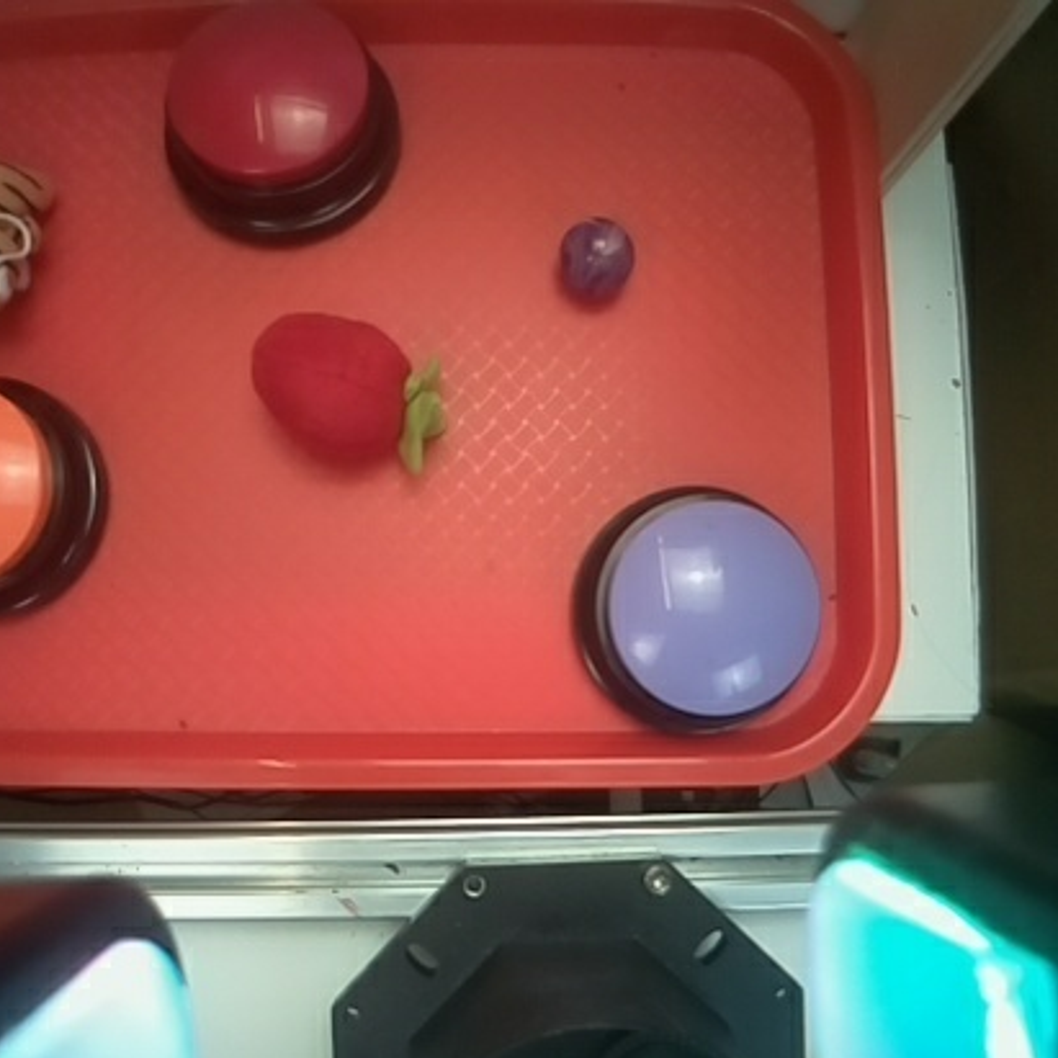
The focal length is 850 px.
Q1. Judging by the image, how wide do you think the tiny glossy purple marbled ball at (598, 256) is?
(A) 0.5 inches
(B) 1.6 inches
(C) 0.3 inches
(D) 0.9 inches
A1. (D) 0.9 inches

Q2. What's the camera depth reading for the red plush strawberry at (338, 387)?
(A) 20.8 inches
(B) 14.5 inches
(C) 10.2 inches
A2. (C) 10.2 inches

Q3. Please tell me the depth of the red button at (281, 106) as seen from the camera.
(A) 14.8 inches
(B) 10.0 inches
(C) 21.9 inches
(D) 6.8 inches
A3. (B) 10.0 inches

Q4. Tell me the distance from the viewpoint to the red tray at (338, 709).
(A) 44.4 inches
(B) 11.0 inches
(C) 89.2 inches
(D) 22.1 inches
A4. (B) 11.0 inches

